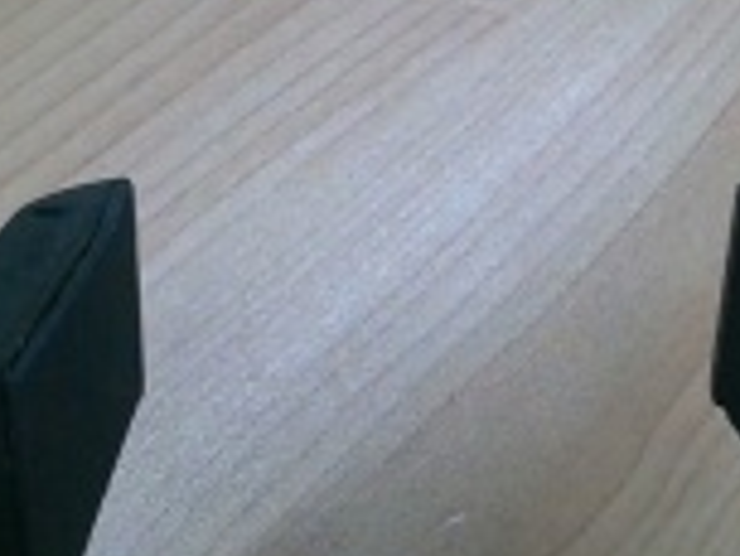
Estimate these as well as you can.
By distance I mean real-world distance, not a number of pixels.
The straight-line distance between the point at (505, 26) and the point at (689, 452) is 7.3 cm.
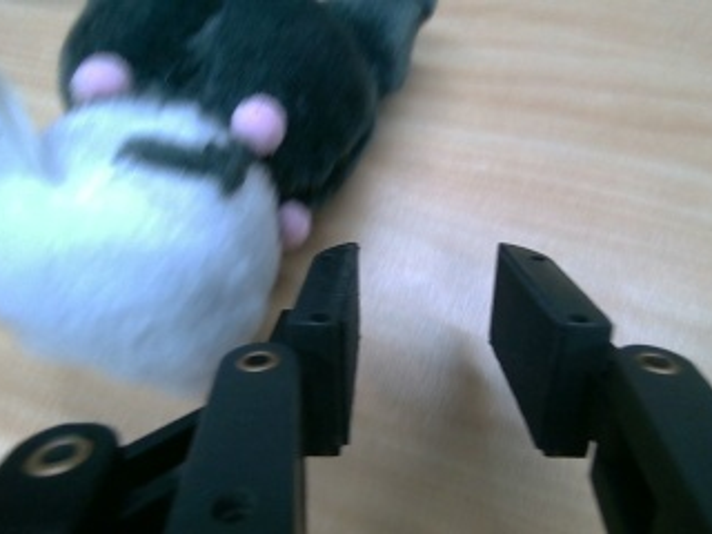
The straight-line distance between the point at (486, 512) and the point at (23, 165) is 10.7 cm.
